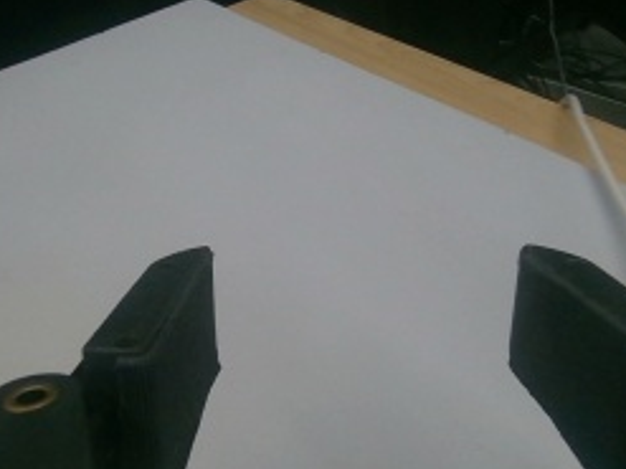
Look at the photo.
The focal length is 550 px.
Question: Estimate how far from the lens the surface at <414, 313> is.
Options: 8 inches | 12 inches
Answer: 12 inches

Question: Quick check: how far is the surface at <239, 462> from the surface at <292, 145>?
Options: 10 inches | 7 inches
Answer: 10 inches

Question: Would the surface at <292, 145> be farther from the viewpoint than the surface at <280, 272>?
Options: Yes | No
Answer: Yes

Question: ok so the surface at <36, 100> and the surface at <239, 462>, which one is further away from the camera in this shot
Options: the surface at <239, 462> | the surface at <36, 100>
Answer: the surface at <36, 100>

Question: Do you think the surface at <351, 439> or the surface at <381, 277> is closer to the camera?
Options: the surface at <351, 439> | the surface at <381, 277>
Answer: the surface at <351, 439>

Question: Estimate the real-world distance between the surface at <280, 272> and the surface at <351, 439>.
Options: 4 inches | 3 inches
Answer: 4 inches

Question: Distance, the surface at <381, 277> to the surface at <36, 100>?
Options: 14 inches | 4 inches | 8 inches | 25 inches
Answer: 14 inches

